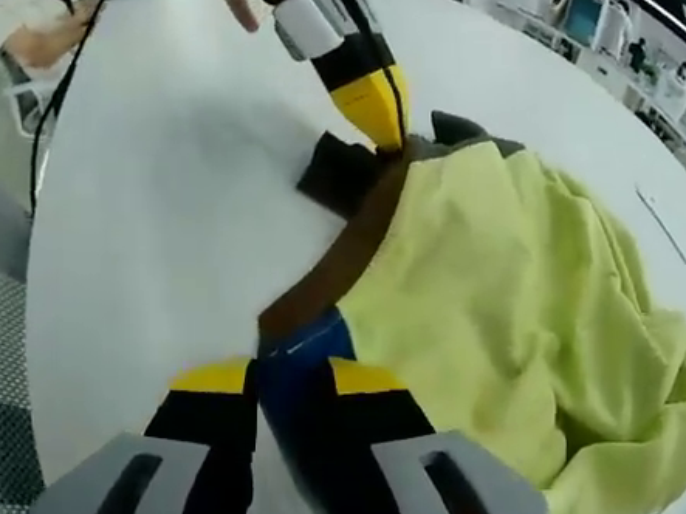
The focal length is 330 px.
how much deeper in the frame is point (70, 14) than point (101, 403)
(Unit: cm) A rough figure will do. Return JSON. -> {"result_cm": 45}
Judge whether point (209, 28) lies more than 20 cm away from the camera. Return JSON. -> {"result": true}
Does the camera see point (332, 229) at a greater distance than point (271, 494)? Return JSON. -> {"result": true}
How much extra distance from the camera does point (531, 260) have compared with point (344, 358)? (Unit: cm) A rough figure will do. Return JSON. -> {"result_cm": 2}
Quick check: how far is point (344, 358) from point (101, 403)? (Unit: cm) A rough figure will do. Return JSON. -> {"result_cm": 10}
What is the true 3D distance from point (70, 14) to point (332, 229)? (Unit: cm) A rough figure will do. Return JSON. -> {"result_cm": 120}
